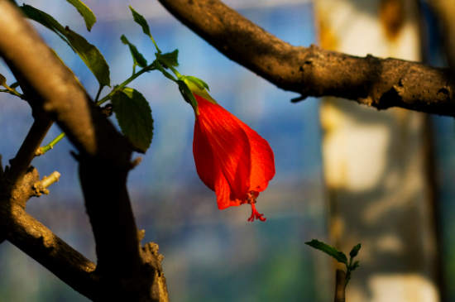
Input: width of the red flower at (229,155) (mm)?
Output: Around 29 millimeters
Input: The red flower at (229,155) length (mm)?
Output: Around 58 millimeters
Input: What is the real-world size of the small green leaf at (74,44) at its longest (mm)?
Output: Around 42 millimeters
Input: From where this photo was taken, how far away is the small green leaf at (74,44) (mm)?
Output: Around 182 millimeters
